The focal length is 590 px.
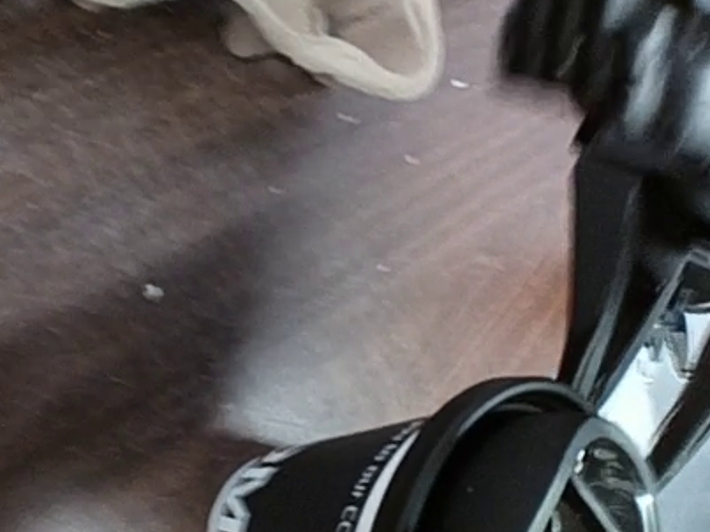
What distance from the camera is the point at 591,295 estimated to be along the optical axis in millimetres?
145

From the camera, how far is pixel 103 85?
7.18 inches

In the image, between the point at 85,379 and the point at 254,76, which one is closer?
the point at 85,379

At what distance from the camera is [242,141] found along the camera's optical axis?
0.716 ft

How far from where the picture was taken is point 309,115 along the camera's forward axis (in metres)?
0.245

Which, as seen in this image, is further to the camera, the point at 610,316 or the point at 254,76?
the point at 254,76

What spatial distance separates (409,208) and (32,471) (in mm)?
196

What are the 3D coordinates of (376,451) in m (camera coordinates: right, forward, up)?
(0.005, 0.121, -0.039)

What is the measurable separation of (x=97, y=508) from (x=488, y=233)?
0.239 meters

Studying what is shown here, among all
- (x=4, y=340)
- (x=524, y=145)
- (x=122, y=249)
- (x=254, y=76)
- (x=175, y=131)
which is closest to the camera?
(x=4, y=340)

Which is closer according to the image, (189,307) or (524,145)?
(189,307)

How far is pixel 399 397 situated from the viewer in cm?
24.9

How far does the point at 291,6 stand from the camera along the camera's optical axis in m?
0.246

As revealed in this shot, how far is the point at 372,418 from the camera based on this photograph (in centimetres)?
23.6

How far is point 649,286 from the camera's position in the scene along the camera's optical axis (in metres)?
0.167

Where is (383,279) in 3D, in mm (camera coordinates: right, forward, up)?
(12, 255, -6)

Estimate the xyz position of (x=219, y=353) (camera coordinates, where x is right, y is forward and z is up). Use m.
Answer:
(-0.046, 0.195, -0.030)

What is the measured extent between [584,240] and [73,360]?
0.148 meters

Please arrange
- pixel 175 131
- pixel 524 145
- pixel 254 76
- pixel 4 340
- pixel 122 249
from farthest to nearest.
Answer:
pixel 524 145 > pixel 254 76 > pixel 175 131 > pixel 122 249 > pixel 4 340

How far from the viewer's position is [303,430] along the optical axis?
212 mm

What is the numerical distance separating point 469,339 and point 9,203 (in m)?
0.216

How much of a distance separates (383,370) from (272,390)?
56 mm

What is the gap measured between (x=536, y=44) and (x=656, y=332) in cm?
46.0
